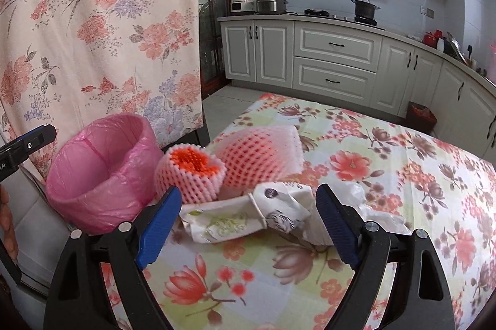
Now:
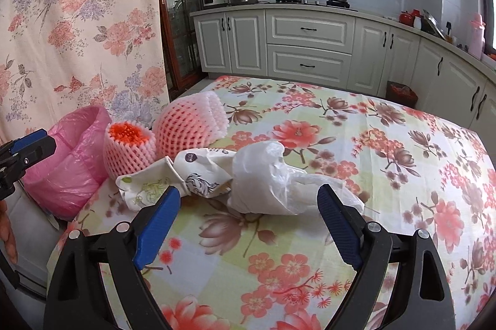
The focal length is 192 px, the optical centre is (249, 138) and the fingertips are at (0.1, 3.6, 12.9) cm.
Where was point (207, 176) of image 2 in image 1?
[289, 212]
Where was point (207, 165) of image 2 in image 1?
[288, 201]
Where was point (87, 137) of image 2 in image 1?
[135, 156]
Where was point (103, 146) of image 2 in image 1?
[156, 169]
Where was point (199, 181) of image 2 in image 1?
[282, 218]
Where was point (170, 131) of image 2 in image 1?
[244, 163]
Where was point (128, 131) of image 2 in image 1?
[194, 158]
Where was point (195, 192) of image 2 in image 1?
[276, 227]
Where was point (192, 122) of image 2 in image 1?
[272, 156]
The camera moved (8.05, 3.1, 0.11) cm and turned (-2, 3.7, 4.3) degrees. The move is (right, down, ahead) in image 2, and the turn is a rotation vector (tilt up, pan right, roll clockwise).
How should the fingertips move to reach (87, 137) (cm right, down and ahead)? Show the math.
Same point in image 1: (135, 156)
Lens distortion: too large to triangulate
Depth ≈ 21.5 cm
Right of the camera ≈ -24.5 cm
Down from the camera ≈ -0.1 cm
From the fingertips = (right, down, depth) − fingertips = (-24.5, -0.1, 21.5) − (0.1, 3.6, 12.9) = (-24.6, -3.7, 8.6) cm
Between the fingers? no
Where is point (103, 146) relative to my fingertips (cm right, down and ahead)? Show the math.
Same point in image 1: (156, 169)
Lens distortion: too large to triangulate
Depth ≈ 21.9 cm
Right of the camera ≈ -21.1 cm
Down from the camera ≈ 1.3 cm
From the fingertips = (right, down, depth) − fingertips = (-21.1, 1.3, 21.9) − (0.1, 3.6, 12.9) = (-21.2, -2.3, 9.0) cm
Between the fingers? no
